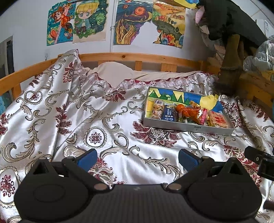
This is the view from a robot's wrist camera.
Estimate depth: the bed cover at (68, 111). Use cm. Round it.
Roughly 39cm.
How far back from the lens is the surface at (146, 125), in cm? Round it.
Maybe 43cm.
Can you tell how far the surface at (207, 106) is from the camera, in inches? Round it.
Depth: 22in.
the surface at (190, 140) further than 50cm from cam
no
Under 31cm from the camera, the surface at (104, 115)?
no
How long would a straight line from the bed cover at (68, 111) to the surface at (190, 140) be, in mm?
Approximately 416mm.
